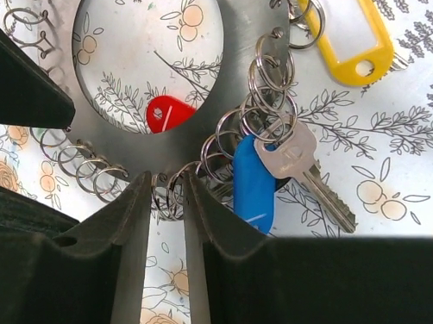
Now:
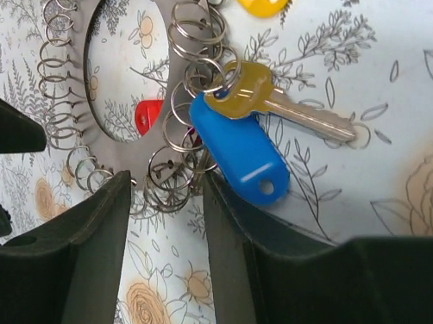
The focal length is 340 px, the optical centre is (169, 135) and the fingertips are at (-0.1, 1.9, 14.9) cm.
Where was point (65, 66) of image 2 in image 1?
[42, 3]
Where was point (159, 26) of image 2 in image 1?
[212, 24]
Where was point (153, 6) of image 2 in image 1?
out of view
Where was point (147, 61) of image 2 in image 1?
[183, 55]
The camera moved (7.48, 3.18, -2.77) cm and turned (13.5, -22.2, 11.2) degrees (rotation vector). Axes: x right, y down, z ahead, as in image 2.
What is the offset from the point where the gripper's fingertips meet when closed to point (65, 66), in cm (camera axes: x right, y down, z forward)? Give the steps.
Match in image 1: (42, 3)
Lens distortion: small
Corrected for the turn = (42, 3) rotated by (-13.5, 22.2, -11.2) degrees = (169, 107)
Shift in x = 169 - 65 = 104 px
Pixels from centre = 169 - 169 = 0 px
Depth = (focal length * move right - pixels from centre * move ahead) / shift = (340 * 7.48 - 0 * (-2.77)) / 104 = (2543.2 - 0) / 104 = 2543.2 / 104 = 24.5 cm
Right of the camera = (x - centre x) * depth / focal length = (65 - 169) * 24.5 / 340 = -7.5 cm
Down from the camera = (y - centre y) * depth / focal length = (66 - 135) * 24.5 / 340 = -5.0 cm
From the fingertips = (right, down, depth) - fingertips = (-7.5, -5.0, 24.5) - (-0.1, 1.9, 14.9) = (-7.4, -6.9, 9.6) cm
Between the fingers? no
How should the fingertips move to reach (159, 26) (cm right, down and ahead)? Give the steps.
Match in image 1: (212, 24)
Lens distortion: small
Corrected for the turn = (212, 24) rotated by (-13.5, 22.2, -11.2) degrees = (336, 80)
Shift in x = 336 - 159 = 177 px
Pixels from centre = 336 - 169 = 167 px
Depth = (focal length * move right - pixels from centre * move ahead) / shift = (340 * 7.48 - 167 * (-2.77)) / 177 = (2543.2 - (-462.59)) / 177 = 3005.79 / 177 = 17.0 cm
Right of the camera = (x - centre x) * depth / focal length = (159 - 169) * 17.0 / 340 = -0.5 cm
Down from the camera = (y - centre y) * depth / focal length = (26 - 135) * 17.0 / 340 = -5.5 cm
From the fingertips = (right, down, depth) - fingertips = (-0.5, -5.5, 17.0) - (-0.1, 1.9, 14.9) = (-0.4, -7.4, 2.1) cm
Between the fingers? no
